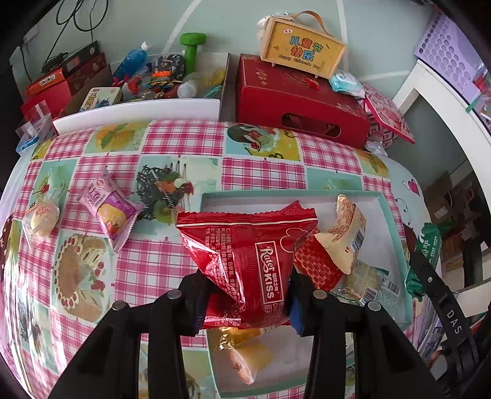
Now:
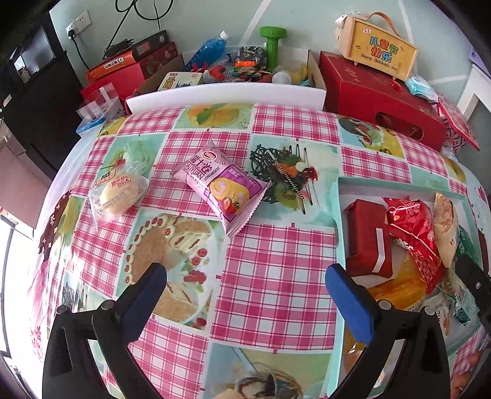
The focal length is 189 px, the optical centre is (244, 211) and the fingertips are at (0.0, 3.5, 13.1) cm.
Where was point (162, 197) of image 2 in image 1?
[74, 219]
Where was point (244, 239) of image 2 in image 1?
[129, 253]
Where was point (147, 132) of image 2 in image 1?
[64, 157]
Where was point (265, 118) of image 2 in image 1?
[155, 138]
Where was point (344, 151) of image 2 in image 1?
[226, 162]
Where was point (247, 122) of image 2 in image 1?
[139, 143]
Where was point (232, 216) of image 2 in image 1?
[115, 235]
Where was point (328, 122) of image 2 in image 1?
[215, 134]
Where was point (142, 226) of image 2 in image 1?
[62, 245]
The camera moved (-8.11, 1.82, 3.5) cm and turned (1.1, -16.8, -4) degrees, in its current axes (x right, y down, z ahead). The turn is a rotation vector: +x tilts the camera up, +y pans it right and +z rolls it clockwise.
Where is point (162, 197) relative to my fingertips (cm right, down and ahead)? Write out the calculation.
In image 1: (74, 219)
Lens distortion: noticeable, but triangulation still works here
Without the rotation = (74, 219) rotated by (-1.1, 16.8, 4) degrees = (155, 213)
Disparity in y = 213 − 197 = 16 px
Pixels from centre = 213 − 211 = 2 px
Depth = (focal length × move down − pixels from centre × move ahead) / disparity = (189 × 1.82 − 2 × 3.5) / 16 = (343.98 − 7) / 16 = 336.98 / 16 = 21.1 cm
Right of the camera ≈ -9.8 cm
Down from the camera ≈ -1.6 cm
From the fingertips = (right, down, depth) − fingertips = (-9.8, -1.6, 21.1) − (0.0, 3.5, 13.1) = (-9.8, -5.1, 8.0) cm
Between the fingers? no
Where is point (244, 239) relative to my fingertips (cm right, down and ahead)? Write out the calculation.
In image 1: (129, 253)
Lens distortion: too large to triangulate
Depth by eye ≈ 19.0 cm
Right of the camera = (x − centre x) × depth / focal length = (244 − 244) × 19.0 / 189 = 0.0 cm
Down from the camera = (y − centre y) × depth / focal length = (239 − 211) × 19.0 / 189 = 2.8 cm
From the fingertips = (right, down, depth) − fingertips = (0.0, 2.8, 19.0) − (0.0, 3.5, 13.1) = (0.0, -0.7, 5.9) cm
Between the fingers? no
